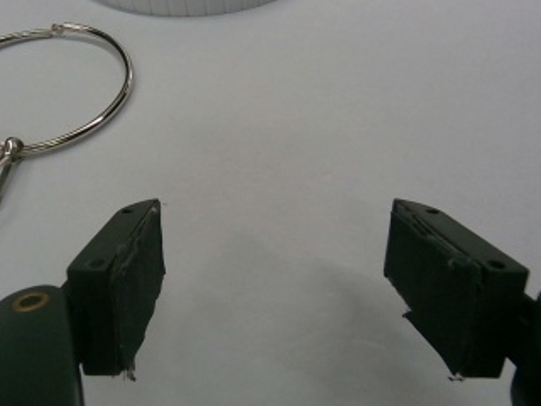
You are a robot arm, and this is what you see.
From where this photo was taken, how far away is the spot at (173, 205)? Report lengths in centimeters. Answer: Somewhere near 13.4 cm.
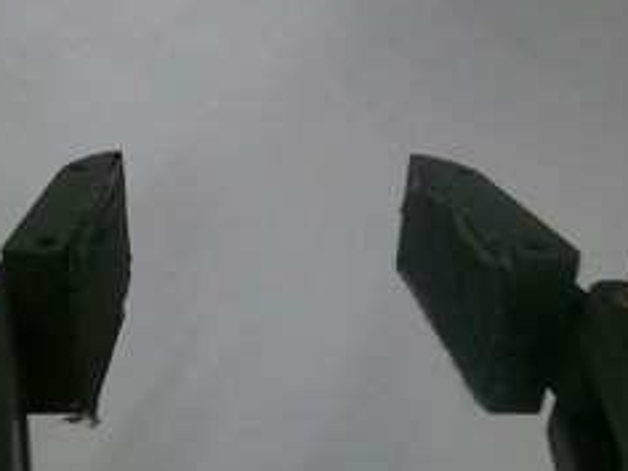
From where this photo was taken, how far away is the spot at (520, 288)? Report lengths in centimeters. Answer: Somewhere near 8.2 cm.
